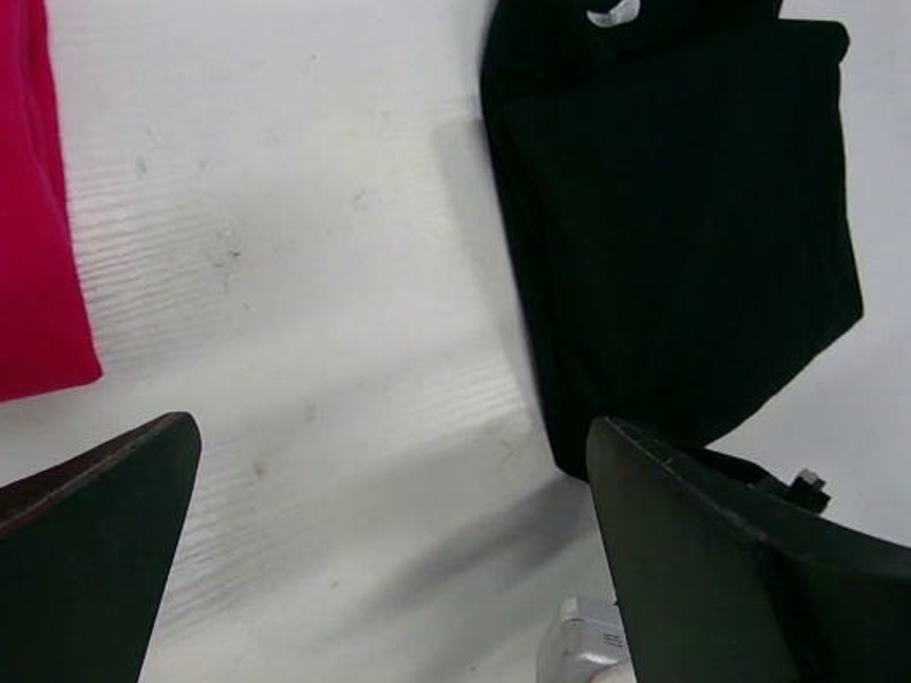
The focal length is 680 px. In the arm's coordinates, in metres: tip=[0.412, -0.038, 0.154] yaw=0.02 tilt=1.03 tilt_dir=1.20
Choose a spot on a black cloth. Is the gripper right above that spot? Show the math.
Black cloth: at (668, 142)
Going straight down, the gripper lands at: (220, 404)
Offset right in the image ≈ 0.219 m
Offset up in the image ≈ 0.134 m
Image right, in the arm's axes = (cos(yaw), sin(yaw)) = (cos(0.02), sin(0.02)) = (1.000, 0.020)
Image up, in the arm's axes = (-sin(yaw), cos(yaw)) = (-0.020, 1.000)
Move = offset right × image right + offset up × image up = 0.219 × (1.000, 0.020) + 0.134 × (-0.020, 1.000) = (0.216, 0.138) m
New position = tip + move = (0.412, -0.038) + (0.216, 0.138) = (0.628, 0.100) m
Distance to move = √(0.216² + 0.138²) = 0.256 m
Lined up (within 0.02 m)? 0.256 ≥ 0.02, so no
